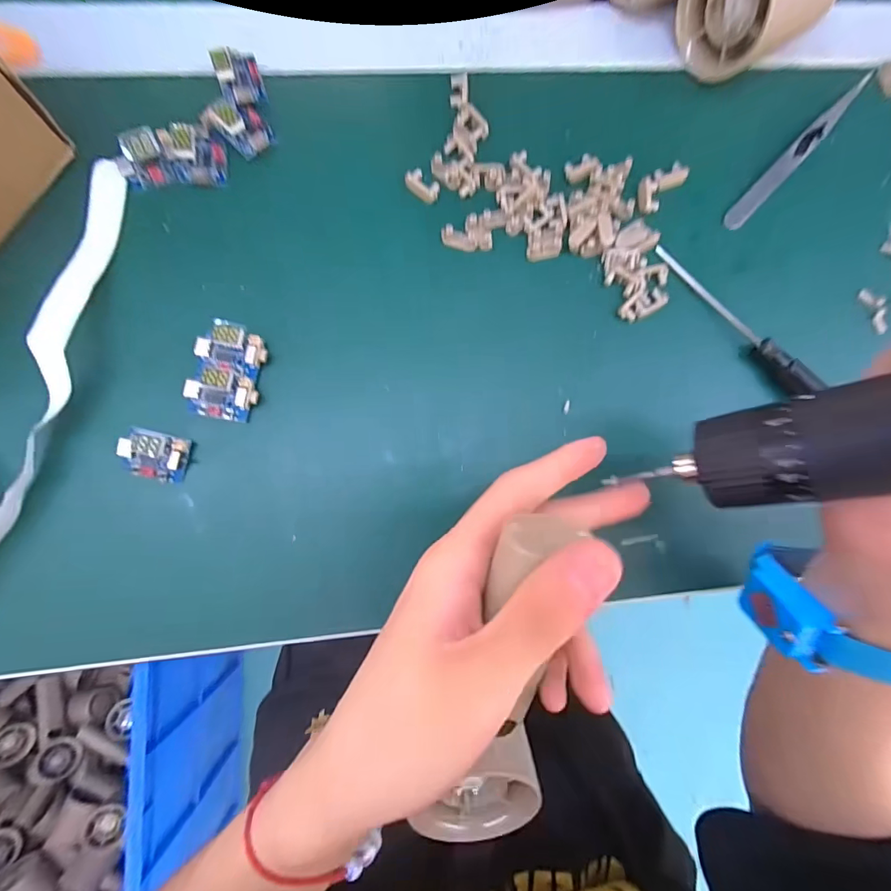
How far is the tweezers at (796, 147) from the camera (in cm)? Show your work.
Opposite edges: (874, 71), (726, 227)
True size across the line of sight ≈ 12.4 cm
Apparent size = √((874 − 726)² + (227 − 71)²) = 215 px
Focal length ≈ 450 px
Depth = focal length × true size ÷ apparent size = 450 × 12.4 ÷ 215 = 26.0 cm
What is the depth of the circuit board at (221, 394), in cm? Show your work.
Opposite edges: (182, 394), (259, 394)
True size across the line of sight ≈ 3.8 cm
Apparent size = 259 − 182 = 77 px
Depth = focal length × true size ÷ apparent size = 450 × 3.8 ÷ 77 = 22.2 cm
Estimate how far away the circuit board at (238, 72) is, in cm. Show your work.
Opposite edges: (226, 46), (246, 105)
True size across the line of sight ≈ 3.2 cm
Apparent size = √((246 − 226)² + (105 − 46)²) = 62 px
Depth = focal length × true size ÷ apparent size = 450 × 3.2 ÷ 62 = 23.2 cm
